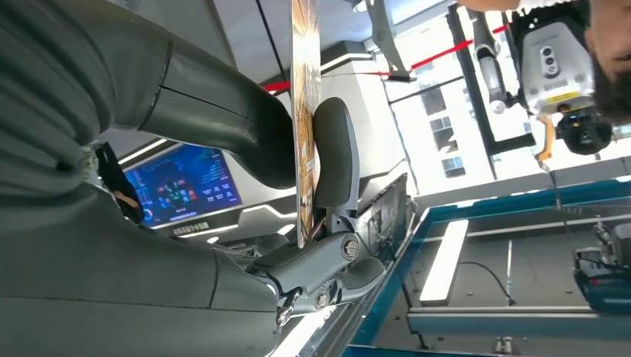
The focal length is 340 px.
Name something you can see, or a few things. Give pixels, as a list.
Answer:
- thin card (304,108)

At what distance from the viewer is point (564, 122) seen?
1614mm

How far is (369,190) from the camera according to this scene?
5599mm

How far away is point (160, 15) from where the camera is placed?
110.3cm

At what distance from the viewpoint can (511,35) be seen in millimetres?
1649
